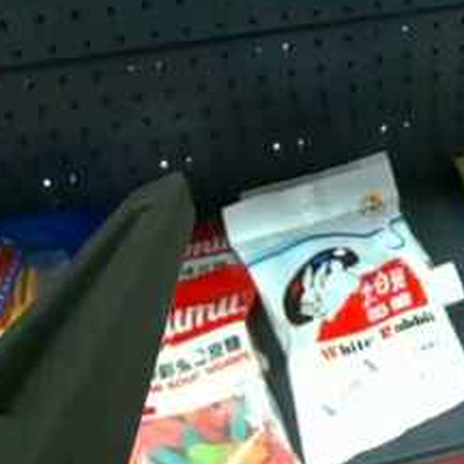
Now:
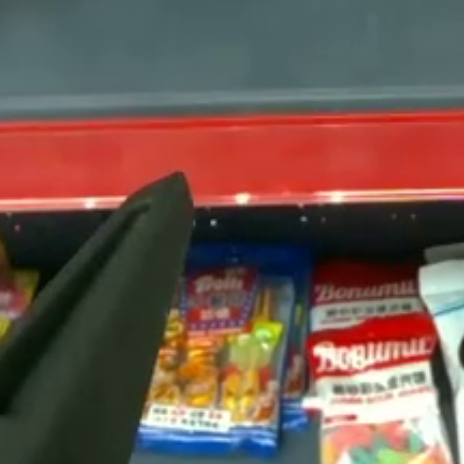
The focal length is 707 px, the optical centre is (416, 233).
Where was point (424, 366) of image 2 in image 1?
[238, 328]
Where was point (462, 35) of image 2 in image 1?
out of view
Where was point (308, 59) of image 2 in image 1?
out of view
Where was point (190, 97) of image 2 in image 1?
out of view
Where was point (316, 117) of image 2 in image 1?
out of view
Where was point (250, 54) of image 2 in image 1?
out of view
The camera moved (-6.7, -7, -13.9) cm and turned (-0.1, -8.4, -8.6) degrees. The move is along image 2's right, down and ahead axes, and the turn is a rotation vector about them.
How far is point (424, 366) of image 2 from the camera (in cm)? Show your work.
Same point in image 1: (238, 328)
Lens distortion: small
Without the rotation = (238, 328) rotated by (0.1, 8.4, 8.6) degrees = (333, 305)
Parallax in x = 333 - 424 = -91 px
Pixels from centre = 333 - 416 = -83 px
Depth = (focal length * move right - pixels from centre * move ahead) / parallax = (707 * (-6.7) - (-83) * (-13.9)) / (-91) = (-4736.9 - 1153.7) / (-91) = -5890.6 / (-91) = 64.7 cm
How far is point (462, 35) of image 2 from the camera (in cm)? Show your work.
Same point in image 1: out of view, so can't triangulate
Estimated depth ~ 35.7 cm
